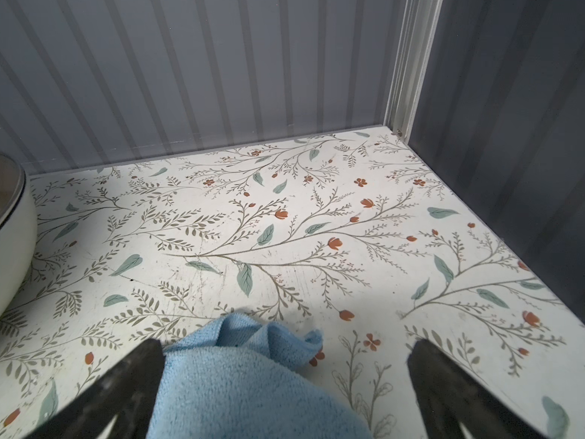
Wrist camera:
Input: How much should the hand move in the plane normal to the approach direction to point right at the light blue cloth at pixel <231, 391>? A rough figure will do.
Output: 3 centimetres left, 5 centimetres down
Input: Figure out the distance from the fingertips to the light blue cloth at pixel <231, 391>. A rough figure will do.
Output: 6 centimetres
